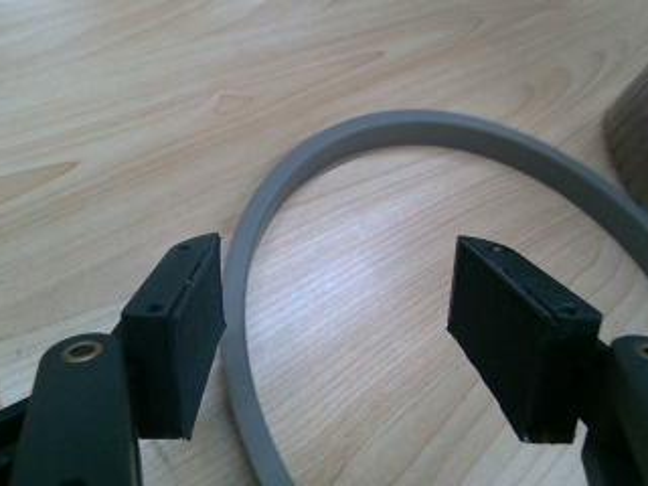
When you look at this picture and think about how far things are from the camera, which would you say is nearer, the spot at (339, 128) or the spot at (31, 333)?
The spot at (31, 333).
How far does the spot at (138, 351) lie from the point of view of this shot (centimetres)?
Approx. 6.9 cm.
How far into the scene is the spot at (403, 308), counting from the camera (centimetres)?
Approx. 17.0 cm.
